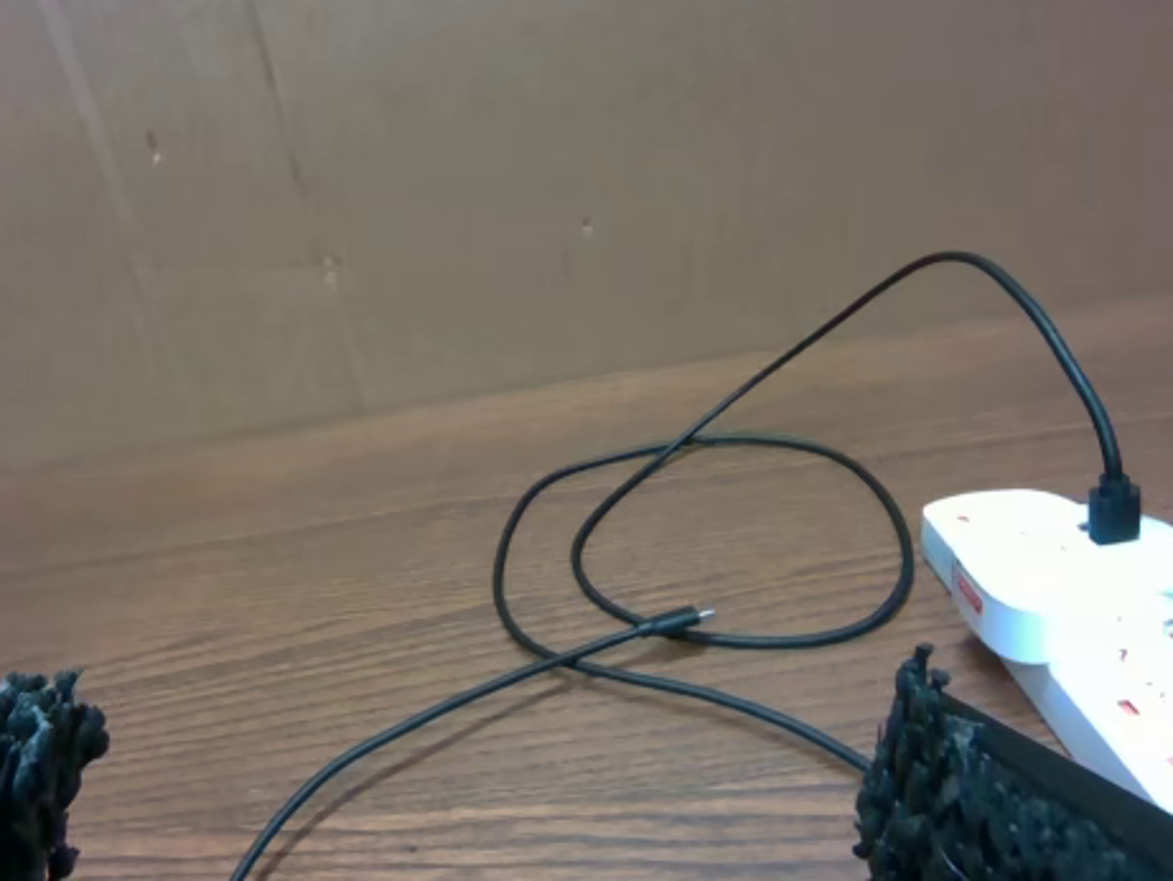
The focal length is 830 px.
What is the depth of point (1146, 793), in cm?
23.5
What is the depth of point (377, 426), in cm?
63.3
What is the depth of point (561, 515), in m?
0.469
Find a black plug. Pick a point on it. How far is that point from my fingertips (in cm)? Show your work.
Where the fingertips would meet: pixel (481, 722), depth ≈ 9.5 cm
Black plug: pixel (1115, 497), depth ≈ 27.2 cm
Forward = object depth - fingertip depth = 27.2 - 9.5 = 17.7 cm
Right of the fingertips ≈ 21.1 cm
Down from the fingertips ≈ -0.9 cm
Total distance = √(forward² + right² + down²) = √(17.7² + 21.1² + (-0.9)²) = 27.6 cm
